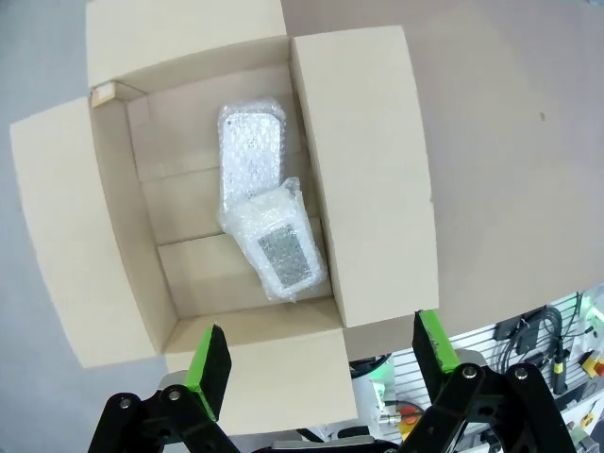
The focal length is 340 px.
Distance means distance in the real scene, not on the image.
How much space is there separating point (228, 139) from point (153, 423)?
0.365m

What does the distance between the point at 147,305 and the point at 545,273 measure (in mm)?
683

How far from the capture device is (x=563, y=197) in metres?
0.502

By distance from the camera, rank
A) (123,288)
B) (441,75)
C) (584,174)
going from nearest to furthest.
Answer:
(123,288) < (441,75) < (584,174)

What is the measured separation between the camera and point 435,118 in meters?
0.456

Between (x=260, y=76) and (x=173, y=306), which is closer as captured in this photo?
(x=260, y=76)

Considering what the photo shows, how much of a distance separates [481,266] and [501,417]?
0.501 meters

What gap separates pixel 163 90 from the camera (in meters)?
0.420

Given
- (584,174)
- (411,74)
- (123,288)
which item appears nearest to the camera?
(411,74)

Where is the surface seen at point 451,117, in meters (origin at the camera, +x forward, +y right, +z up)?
(0.456, 0.215, 0.185)

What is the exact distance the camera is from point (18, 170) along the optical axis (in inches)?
12.22

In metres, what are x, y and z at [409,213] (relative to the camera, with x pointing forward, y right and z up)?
(0.379, 0.116, 0.032)

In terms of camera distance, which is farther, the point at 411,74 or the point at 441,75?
the point at 441,75

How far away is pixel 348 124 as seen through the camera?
0.351 meters

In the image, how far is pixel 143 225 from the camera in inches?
17.72

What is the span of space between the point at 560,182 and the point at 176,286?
2.245 ft

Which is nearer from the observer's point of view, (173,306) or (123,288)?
(123,288)

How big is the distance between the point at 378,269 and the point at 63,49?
0.580m

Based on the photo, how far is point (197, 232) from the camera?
480 millimetres

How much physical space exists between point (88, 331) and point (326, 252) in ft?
1.158

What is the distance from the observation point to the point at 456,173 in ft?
1.576

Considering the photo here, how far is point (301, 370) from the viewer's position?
1.433 ft

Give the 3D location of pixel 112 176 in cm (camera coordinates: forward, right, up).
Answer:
(37.6, -24.6, 8.1)
